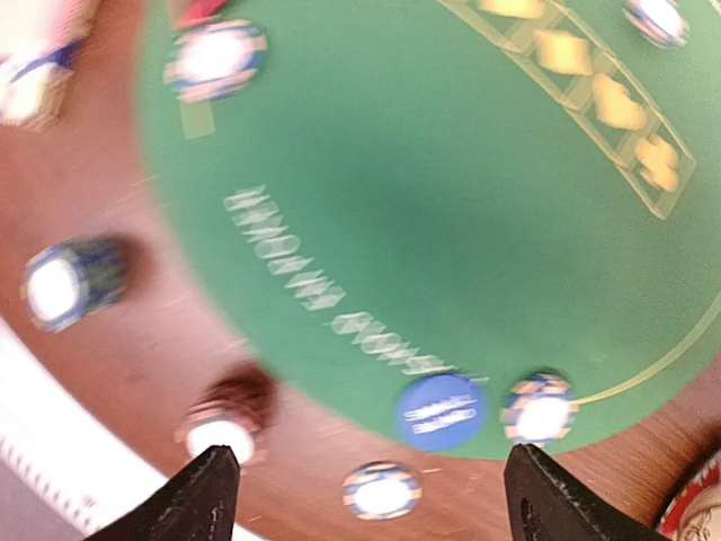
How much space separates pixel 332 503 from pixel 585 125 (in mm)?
271

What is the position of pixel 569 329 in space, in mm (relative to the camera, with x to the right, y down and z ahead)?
(116, 35, 196)

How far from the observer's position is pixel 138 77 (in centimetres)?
17.3

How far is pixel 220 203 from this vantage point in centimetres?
18.2

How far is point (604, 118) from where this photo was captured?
0.593 ft

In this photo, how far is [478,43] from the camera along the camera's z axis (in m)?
0.17

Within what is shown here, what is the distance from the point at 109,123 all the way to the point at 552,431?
311mm

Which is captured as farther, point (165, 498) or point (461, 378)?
point (461, 378)

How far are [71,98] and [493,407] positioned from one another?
0.32m

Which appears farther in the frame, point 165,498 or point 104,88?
point 104,88

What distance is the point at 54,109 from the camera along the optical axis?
16.8 cm

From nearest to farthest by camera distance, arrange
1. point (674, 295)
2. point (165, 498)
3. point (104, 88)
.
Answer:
point (165, 498), point (104, 88), point (674, 295)

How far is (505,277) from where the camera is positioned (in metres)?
0.19

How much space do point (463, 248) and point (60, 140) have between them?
0.25 metres

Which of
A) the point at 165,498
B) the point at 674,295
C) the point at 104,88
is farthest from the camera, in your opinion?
the point at 674,295

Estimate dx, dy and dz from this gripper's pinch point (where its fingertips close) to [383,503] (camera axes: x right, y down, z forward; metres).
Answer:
(0.009, 0.088, 0.109)

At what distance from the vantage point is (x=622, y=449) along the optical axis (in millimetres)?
212

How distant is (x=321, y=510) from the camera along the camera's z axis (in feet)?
0.69

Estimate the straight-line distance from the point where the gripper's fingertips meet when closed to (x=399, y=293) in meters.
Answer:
0.11

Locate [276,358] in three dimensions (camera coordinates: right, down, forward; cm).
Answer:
(-4.7, 4.8, 19.3)

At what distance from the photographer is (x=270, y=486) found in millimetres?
206

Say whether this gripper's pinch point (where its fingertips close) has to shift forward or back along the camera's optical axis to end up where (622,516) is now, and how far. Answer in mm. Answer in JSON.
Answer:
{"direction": "back", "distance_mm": 41}

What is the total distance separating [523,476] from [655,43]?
26.6cm

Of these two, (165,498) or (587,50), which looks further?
(587,50)

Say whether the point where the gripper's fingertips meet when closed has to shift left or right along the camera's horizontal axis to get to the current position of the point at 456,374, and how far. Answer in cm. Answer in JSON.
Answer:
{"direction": "right", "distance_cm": 4.6}

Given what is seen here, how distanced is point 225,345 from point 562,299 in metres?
0.19

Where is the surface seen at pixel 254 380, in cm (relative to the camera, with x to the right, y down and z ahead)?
(-6.1, 6.1, 19.7)
